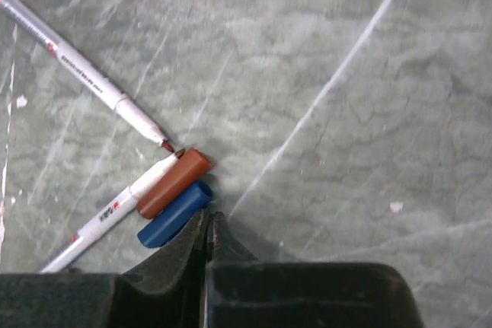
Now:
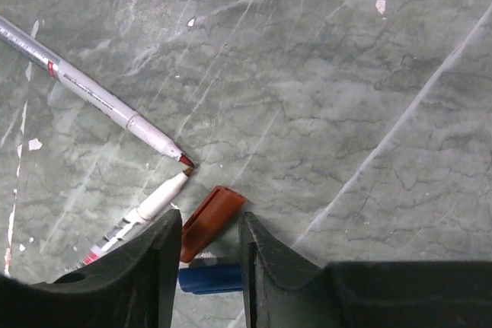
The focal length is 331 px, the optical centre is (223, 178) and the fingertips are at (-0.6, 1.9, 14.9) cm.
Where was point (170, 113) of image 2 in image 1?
[133, 61]
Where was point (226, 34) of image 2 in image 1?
out of view
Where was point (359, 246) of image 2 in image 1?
[315, 187]
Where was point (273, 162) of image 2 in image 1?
[229, 103]
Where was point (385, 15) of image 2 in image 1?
out of view
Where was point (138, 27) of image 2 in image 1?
out of view
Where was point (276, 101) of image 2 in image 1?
[230, 41]
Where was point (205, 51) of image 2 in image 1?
out of view
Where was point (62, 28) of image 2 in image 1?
out of view
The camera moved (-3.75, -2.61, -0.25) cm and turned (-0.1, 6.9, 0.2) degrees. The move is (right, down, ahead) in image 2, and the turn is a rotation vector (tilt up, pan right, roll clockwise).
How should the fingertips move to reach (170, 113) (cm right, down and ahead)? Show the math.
In image 1: (133, 61)
Lens distortion: small
With the camera's turn undone = (133, 61) rotated by (0.1, -6.9, -0.2) degrees = (88, 56)
Shift in x = 88 - 170 = -82 px
Pixels from centre = 88 - 223 = -135 px
Depth = (focal length × move right - pixels from centre × move ahead) / shift = (331 × (-3.75) - (-135) × (-0.25)) / (-82) = (-1241.25 - 33.75) / (-82) = -1275 / (-82) = 15.5 cm
Right of the camera = (x - centre x) × depth / focal length = (170 - 223) × 15.5 / 331 = -2.5 cm
Down from the camera = (y - centre y) × depth / focal length = (113 - 178) × 15.5 / 331 = -3.0 cm
From the fingertips = (right, down, depth) - fingertips = (-2.5, -3.0, 15.5) - (-0.6, 1.9, 14.9) = (-1.9, -4.9, 0.6) cm
Would closing now pinch that exact spot? no
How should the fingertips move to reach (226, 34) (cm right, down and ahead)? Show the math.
In image 1: out of view, so can't triangulate
Estimated depth ≈ 14.6 cm
Right of the camera = (x - centre x) × depth / focal length = (226 - 223) × 14.6 / 331 = 0.1 cm
Down from the camera = (y - centre y) × depth / focal length = (34 - 178) × 14.6 / 331 = -6.4 cm
From the fingertips = (right, down, depth) - fingertips = (0.1, -6.4, 14.6) - (-0.6, 1.9, 14.9) = (0.7, -8.3, -0.3) cm
Would closing now pinch that exact spot? no
